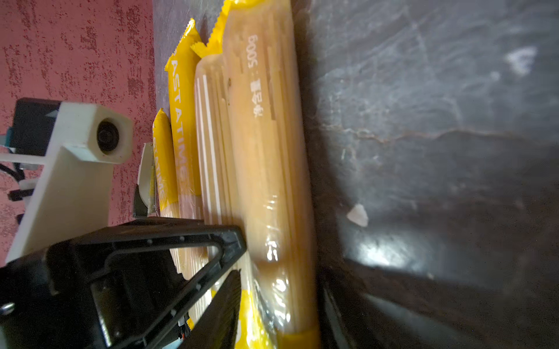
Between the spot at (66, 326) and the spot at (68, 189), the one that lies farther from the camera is the spot at (68, 189).
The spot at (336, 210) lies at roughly 4 inches from the camera.
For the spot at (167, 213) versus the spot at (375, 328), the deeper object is the spot at (167, 213).
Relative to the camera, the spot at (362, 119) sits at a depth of 3 inches.
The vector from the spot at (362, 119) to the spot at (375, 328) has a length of 3 inches.
